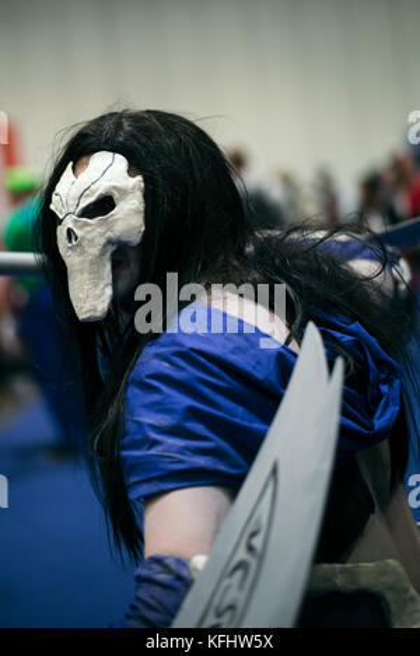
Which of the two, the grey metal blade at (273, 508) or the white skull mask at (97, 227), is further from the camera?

The white skull mask.

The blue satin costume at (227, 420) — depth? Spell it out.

One hundred fifty-two centimetres.

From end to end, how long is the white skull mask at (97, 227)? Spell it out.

Twenty-three centimetres.

